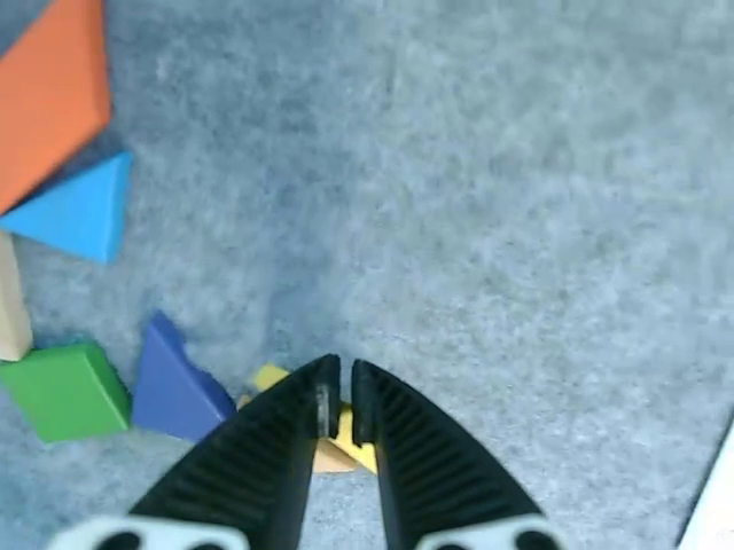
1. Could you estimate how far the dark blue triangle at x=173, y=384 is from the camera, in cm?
17.5
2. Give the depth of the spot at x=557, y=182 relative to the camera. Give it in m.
0.140
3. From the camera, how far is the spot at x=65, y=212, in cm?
14.7
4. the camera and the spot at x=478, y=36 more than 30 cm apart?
no
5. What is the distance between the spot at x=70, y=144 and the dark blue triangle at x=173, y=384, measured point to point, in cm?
8.2
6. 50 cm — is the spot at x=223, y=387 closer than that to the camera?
yes
